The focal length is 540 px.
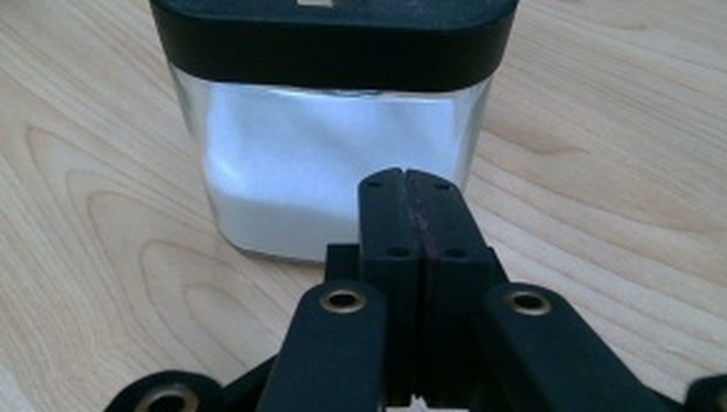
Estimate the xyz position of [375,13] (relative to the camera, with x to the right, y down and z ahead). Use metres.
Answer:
(0.002, -0.034, 0.096)

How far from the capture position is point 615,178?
7.23 inches

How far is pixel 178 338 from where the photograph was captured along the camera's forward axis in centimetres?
14.2

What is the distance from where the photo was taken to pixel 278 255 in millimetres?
153

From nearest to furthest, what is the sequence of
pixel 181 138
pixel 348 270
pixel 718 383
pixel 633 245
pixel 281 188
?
pixel 718 383, pixel 348 270, pixel 281 188, pixel 633 245, pixel 181 138

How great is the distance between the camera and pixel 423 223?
90 mm

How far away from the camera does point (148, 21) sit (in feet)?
0.789

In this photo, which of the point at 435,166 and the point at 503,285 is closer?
the point at 503,285

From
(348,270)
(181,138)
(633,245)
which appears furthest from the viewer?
(181,138)

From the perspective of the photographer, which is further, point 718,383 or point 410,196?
point 410,196

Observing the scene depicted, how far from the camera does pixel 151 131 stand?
0.635ft

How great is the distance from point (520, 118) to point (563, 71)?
3.8 centimetres

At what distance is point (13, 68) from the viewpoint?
21.5cm

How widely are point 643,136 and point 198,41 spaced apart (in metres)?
0.166

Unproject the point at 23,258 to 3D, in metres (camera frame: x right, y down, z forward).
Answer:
(-0.100, 0.015, 0.157)

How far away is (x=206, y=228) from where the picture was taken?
0.166m

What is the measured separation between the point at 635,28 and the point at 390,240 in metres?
0.217

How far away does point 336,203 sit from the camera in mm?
139

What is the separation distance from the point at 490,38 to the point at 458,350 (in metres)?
0.056

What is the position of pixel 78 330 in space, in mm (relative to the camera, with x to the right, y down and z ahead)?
(-76, 33, 143)

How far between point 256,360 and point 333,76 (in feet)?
0.253

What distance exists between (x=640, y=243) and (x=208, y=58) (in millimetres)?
137
